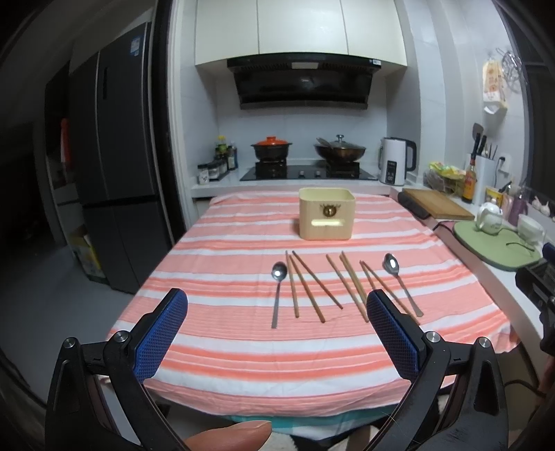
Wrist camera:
Express the location of the kettle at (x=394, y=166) relative to the camera as a 3D vector in m, with the axes being x forward, y left, z up. Answer: (0.915, -0.589, 0.312)
